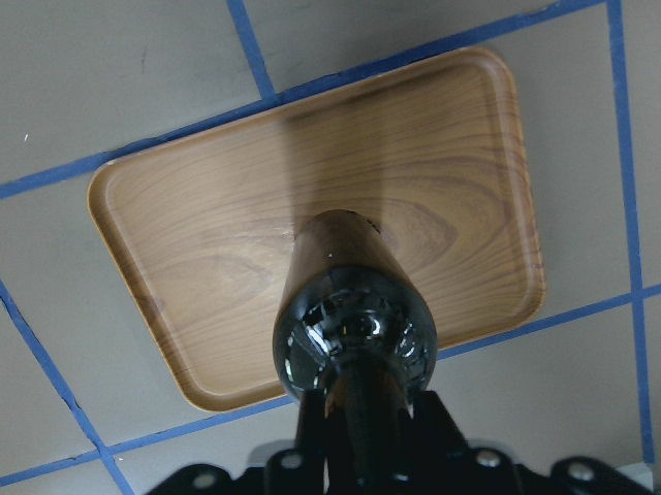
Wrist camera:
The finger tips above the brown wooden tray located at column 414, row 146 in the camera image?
No.
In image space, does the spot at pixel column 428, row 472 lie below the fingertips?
Yes.
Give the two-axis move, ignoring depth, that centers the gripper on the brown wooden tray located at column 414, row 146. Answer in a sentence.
Move 0.045 metres to the right and 0.110 metres up to align with the brown wooden tray.
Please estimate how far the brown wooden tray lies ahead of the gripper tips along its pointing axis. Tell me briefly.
0.200 metres more.
